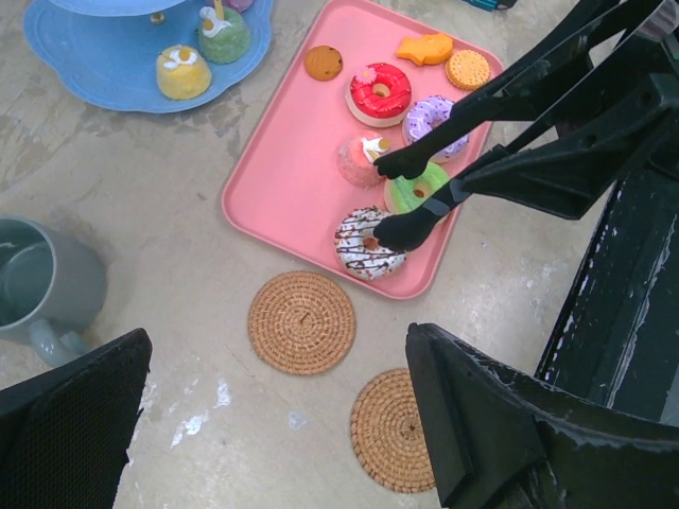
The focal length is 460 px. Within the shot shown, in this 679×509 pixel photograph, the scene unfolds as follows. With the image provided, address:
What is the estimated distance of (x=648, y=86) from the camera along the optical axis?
0.770 ft

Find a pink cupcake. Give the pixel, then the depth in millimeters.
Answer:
[360, 159], 448 millimeters

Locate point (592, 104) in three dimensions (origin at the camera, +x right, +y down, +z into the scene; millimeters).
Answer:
(152, -91, 285)

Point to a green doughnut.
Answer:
(414, 193)

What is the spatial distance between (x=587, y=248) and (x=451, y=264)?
149 mm

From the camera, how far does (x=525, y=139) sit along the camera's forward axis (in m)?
0.290

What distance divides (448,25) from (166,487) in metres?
0.565

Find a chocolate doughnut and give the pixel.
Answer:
(368, 241)

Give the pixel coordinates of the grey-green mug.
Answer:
(17, 281)

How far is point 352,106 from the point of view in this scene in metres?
0.476

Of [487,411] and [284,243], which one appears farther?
[284,243]

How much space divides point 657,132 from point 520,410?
0.732 ft

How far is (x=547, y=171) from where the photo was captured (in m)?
0.285

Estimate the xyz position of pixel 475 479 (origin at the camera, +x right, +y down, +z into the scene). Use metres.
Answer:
(0.028, 0.047, 0.097)

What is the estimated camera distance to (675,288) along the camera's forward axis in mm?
481

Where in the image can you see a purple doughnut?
[430, 115]

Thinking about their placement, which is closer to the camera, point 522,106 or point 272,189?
point 522,106

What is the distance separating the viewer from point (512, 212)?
0.489 meters

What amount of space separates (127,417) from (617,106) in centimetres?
27.0

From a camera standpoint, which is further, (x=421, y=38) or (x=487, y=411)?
(x=421, y=38)

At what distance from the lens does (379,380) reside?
42.3 centimetres

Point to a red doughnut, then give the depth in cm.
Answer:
[380, 92], 47.8 cm

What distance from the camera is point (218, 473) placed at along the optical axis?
38.7 centimetres
